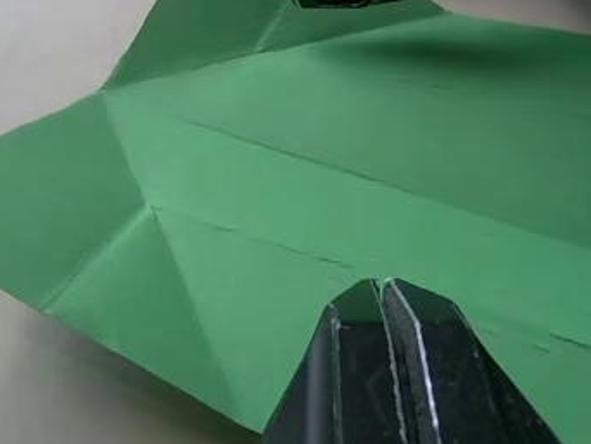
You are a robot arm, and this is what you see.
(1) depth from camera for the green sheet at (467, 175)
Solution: 146 mm
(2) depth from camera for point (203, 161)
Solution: 142 mm
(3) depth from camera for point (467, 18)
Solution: 183 mm
